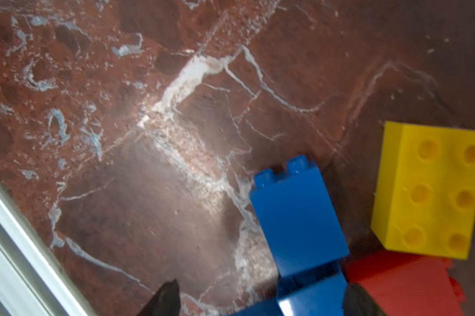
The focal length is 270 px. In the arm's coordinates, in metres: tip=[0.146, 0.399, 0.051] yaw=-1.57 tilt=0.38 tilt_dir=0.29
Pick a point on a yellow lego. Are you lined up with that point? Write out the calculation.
Yellow lego: at (433, 160)
Spot straight below the gripper: (265, 238)
Offset right in the image: about 0.065 m
Offset up in the image: about 0.041 m
Image right, in the arm's axes = (cos(yaw), sin(yaw)) = (cos(-1.57), sin(-1.57)) = (0.001, -1.000)
Image up, in the arm's axes = (-sin(yaw), cos(yaw)) = (1.000, 0.001)
Move = offset right * image right + offset up * image up = 0.065 * (0.001, -1.000) + 0.041 * (1.000, 0.001) = (0.041, -0.065) m
Target = tip + move = (0.146, 0.399) + (0.041, -0.065) = (0.187, 0.334) m
Distance to move = sqrt(0.041^2 + (-0.065)^2) = 0.077 m
Lined up (within 0.02 m)? 0.077 >= 0.02, so no
